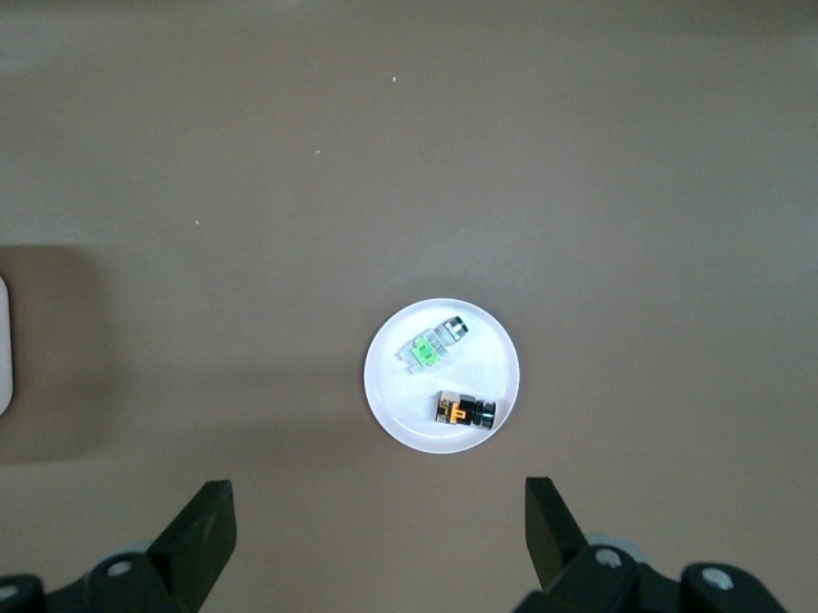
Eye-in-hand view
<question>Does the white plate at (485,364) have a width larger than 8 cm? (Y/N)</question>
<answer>Y</answer>
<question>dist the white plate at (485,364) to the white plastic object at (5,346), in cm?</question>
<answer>55.5 cm</answer>
